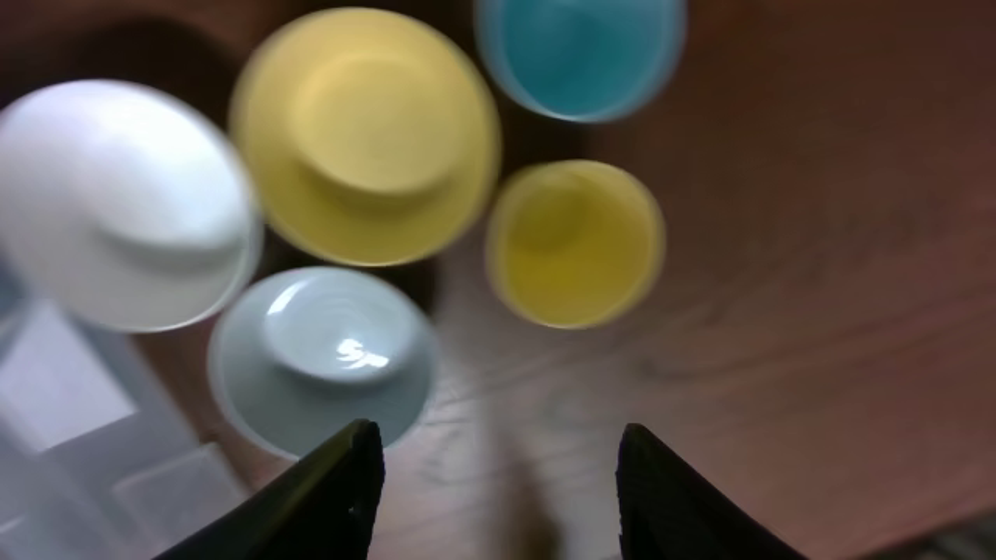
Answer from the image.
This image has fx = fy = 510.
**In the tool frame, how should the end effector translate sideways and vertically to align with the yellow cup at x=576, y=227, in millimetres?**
Go 49 millimetres right and 29 millimetres down.

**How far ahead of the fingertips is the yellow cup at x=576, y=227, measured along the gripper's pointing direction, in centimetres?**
22.1 centimetres along the approach axis.

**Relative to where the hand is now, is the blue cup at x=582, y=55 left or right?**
Hmm, right.

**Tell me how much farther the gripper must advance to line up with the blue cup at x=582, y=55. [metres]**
Around 0.218 metres forward.

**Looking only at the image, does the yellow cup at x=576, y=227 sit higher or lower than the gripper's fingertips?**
In the image, the yellow cup at x=576, y=227 appears higher than the gripper's fingertips.

